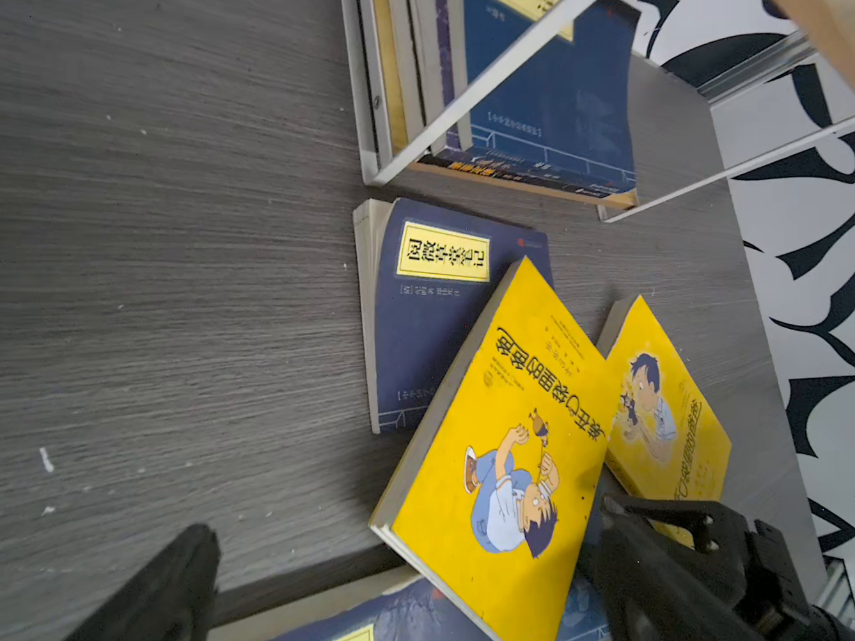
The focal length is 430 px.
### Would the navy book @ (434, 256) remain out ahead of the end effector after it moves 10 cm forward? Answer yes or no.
Yes

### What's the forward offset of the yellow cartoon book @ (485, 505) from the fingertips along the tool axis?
~11.3 cm

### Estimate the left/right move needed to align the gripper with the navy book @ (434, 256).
Right by 2.2 cm

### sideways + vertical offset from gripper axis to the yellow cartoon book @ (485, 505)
Right by 4.9 cm and down by 12.1 cm

